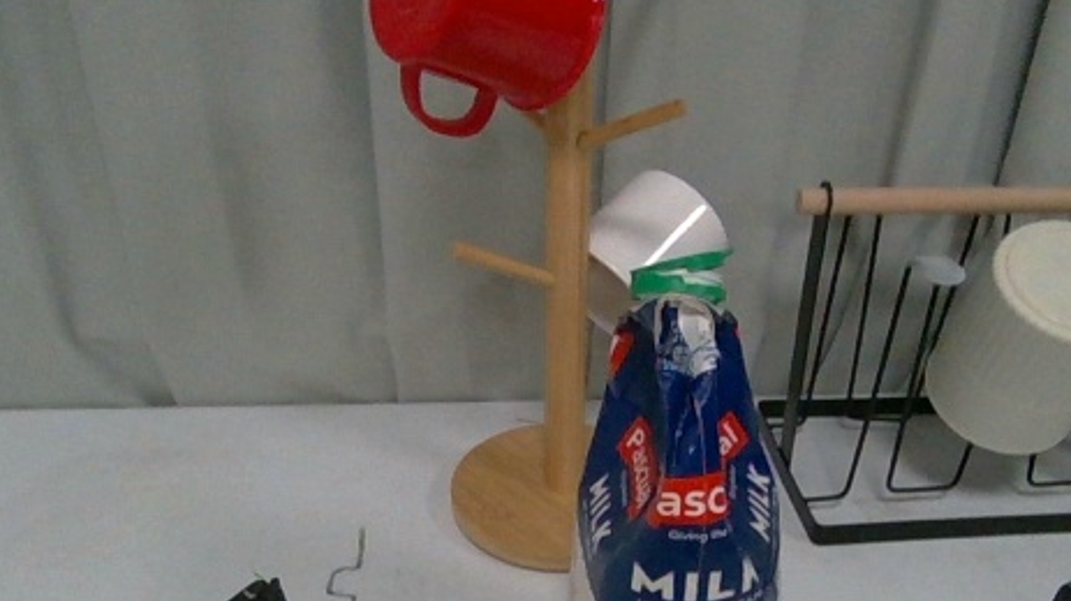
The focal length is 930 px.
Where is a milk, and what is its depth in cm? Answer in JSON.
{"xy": [676, 588], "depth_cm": 27.8}
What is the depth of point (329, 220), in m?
0.529
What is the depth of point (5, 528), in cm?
50.8
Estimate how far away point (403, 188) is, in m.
0.508
